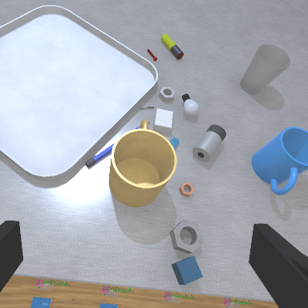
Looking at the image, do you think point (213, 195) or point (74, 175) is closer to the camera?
point (74, 175)

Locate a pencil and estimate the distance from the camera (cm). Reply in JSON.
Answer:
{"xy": [101, 155], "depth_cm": 37.5}

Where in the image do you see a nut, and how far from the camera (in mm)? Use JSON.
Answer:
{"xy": [193, 233], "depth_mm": 347}

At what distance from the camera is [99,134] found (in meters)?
0.399

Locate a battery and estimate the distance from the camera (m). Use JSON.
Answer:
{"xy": [209, 143], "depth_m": 0.400}

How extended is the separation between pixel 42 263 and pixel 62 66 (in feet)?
1.127

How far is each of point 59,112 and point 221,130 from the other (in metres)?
0.279

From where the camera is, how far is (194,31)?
58.7cm

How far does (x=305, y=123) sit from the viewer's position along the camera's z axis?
1.689ft

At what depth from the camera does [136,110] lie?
0.442 meters

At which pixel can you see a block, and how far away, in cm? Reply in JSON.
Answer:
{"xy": [187, 270], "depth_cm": 30.8}

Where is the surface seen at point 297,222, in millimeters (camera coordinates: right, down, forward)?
(231, 111, 404)

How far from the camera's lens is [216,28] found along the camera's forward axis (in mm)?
611

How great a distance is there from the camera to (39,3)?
52.4 centimetres

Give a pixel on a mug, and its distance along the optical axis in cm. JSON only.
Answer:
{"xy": [140, 166], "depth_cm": 38.6}

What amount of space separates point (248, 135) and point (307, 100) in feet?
0.636

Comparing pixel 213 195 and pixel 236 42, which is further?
pixel 236 42

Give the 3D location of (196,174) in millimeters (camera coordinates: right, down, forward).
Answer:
(70, 34, 406)

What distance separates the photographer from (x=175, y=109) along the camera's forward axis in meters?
0.462

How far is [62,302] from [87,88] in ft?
2.594

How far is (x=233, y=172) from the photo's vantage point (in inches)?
16.65

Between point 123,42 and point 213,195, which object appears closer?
point 213,195
